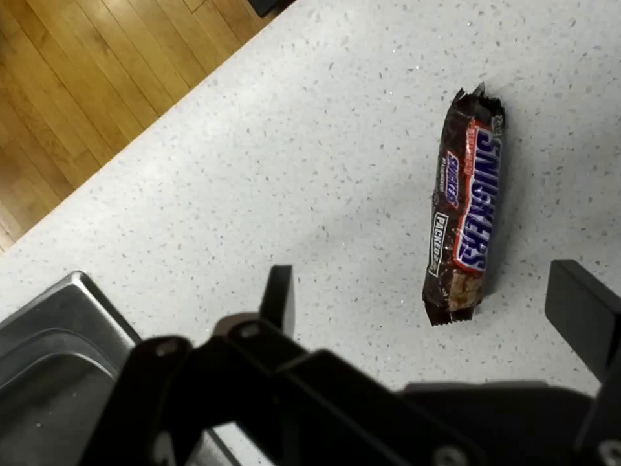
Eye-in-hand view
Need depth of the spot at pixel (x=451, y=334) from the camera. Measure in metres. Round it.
around 0.30 m
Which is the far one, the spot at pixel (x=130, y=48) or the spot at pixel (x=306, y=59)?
the spot at pixel (x=130, y=48)
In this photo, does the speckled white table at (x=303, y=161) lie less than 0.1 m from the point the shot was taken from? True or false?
false
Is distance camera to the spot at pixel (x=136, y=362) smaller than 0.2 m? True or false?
true
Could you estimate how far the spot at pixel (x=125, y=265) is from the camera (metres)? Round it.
around 0.34 m
